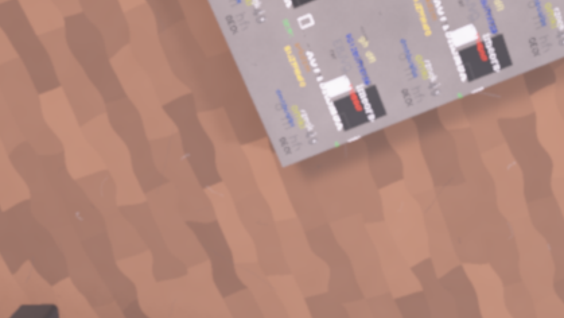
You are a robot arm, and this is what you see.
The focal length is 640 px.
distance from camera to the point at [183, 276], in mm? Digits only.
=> 362
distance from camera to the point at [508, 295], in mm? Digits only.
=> 357
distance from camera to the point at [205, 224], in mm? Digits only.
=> 351
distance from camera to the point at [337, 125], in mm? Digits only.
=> 316
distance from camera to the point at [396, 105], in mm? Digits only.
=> 311
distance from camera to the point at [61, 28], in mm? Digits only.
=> 322
